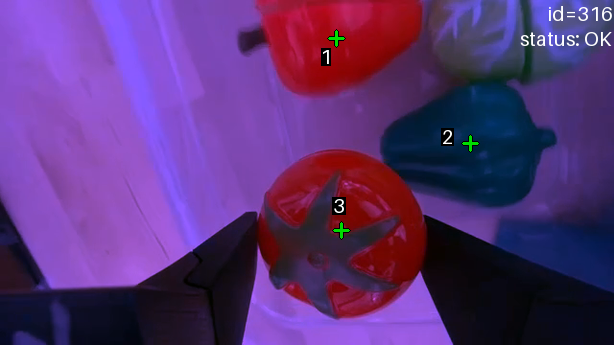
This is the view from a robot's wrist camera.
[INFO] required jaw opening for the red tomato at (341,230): 50 millimetres
